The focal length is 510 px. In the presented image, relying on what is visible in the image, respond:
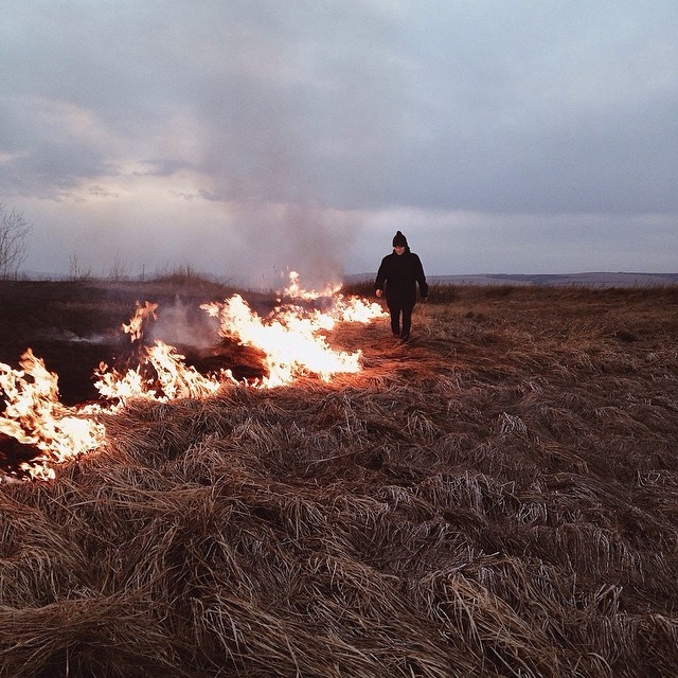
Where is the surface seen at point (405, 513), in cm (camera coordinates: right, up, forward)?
(44, -116, 338)

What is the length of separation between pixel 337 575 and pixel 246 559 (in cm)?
50

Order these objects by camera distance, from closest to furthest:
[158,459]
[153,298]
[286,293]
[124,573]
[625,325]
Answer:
[124,573] < [158,459] < [625,325] < [153,298] < [286,293]

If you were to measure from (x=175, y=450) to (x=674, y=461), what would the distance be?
4.49 meters

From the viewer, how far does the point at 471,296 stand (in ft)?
88.3

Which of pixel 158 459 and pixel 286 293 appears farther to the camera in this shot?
pixel 286 293

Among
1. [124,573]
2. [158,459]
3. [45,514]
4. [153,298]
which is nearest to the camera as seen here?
[124,573]

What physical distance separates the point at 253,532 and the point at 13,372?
11.2 feet

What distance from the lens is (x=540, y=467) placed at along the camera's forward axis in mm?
4316

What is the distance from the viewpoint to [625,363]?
8250 mm

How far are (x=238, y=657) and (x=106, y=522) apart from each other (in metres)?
1.36

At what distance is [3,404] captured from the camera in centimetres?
513

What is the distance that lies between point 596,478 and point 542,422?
1.28 m

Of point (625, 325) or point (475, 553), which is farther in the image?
point (625, 325)

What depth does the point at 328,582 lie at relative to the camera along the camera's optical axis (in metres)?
2.59

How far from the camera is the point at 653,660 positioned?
2.28m

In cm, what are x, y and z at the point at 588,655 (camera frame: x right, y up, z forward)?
(109, -139, 223)

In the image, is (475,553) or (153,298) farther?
(153,298)

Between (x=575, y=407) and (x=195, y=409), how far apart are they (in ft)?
14.3

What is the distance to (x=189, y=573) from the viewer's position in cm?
259

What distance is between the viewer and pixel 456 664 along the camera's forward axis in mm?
2133

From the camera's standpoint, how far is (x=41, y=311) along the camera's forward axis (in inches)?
466

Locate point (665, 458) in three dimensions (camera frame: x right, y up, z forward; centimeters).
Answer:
(302, -110, 470)
